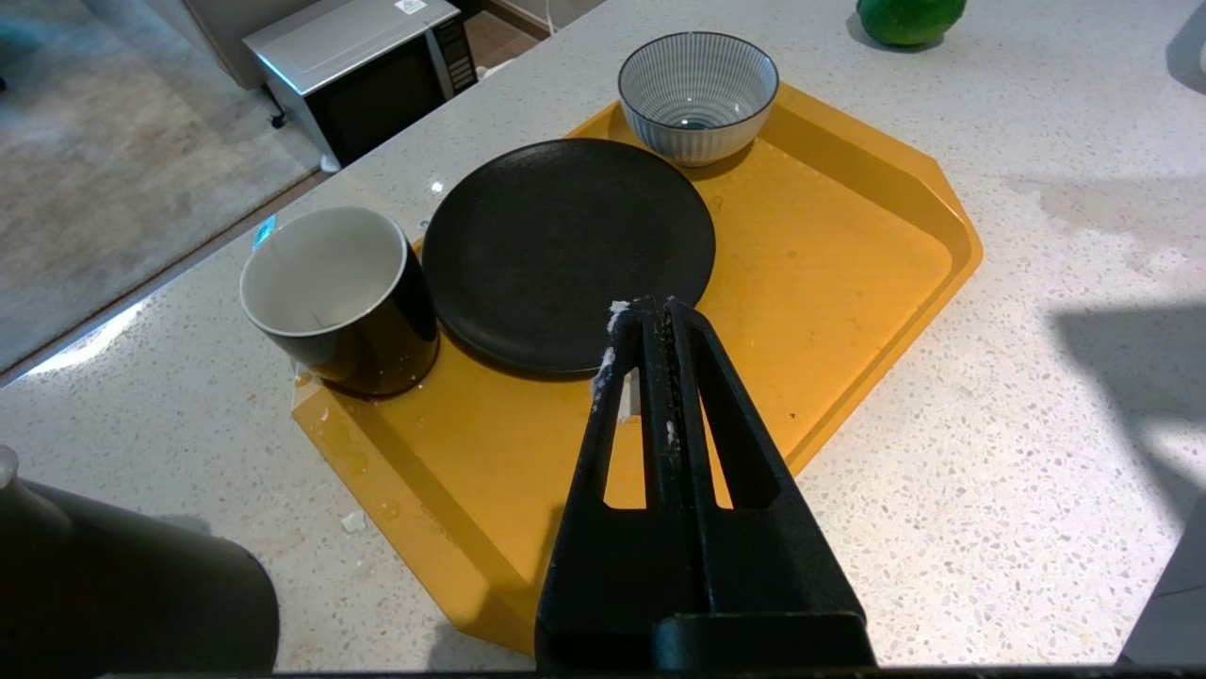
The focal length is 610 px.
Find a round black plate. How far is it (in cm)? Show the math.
Pixel: (565, 250)
Edge pixels: (446, 331), (679, 172)
Size in the image = √((679 - 446)² + (331 - 172)²) = 282 px
True size ≈ 20.8 cm
Depth = focal length · true size / size in the image = 610 · 20.8 / 282 = 45.0 cm
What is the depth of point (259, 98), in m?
2.118
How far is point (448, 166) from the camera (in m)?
0.505
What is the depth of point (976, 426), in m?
0.358
